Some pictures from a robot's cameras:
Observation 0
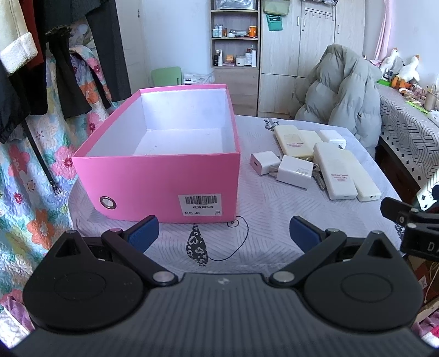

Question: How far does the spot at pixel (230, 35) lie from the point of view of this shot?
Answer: 178.5 cm.

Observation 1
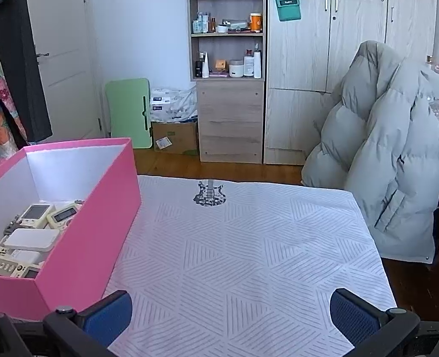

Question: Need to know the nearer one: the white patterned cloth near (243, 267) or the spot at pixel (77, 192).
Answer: The white patterned cloth near (243, 267).

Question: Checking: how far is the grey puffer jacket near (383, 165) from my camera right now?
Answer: 76.8 cm.

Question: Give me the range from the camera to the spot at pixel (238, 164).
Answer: 227.3 cm.

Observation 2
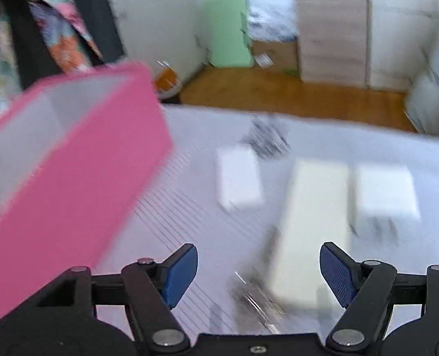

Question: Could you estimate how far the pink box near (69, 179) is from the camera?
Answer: 22.4 cm.

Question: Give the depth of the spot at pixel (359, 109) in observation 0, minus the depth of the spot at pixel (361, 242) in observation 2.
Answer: 52.5 cm.

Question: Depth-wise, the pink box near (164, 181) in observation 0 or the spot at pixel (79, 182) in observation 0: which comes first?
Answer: The pink box near (164, 181) in observation 0.

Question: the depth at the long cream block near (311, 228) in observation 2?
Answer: 22.5 cm.

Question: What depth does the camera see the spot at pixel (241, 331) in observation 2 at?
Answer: 19.1 cm.

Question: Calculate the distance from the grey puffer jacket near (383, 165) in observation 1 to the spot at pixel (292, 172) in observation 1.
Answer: 138.3 cm.

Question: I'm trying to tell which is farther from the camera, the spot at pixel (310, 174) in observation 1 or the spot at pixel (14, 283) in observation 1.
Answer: The spot at pixel (310, 174) in observation 1.

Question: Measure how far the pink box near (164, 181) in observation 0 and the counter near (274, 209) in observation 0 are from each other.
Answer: 16.1 cm.

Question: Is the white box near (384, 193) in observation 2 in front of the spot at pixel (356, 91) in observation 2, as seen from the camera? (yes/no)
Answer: Yes.

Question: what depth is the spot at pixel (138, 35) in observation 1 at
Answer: 223.6 cm.

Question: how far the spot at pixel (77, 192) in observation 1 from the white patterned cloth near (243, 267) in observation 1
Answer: 31.0 cm.

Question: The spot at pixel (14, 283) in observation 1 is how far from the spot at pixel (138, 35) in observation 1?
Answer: 240.7 cm.

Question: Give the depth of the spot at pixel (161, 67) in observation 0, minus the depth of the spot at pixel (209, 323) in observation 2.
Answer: 203.0 cm.

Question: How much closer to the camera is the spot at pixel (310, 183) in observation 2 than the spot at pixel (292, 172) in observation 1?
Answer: 189.1 cm.

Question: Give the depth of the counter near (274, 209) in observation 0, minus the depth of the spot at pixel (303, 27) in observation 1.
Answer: -148.4 cm.

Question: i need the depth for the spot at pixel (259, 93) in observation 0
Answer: 201.9 cm.

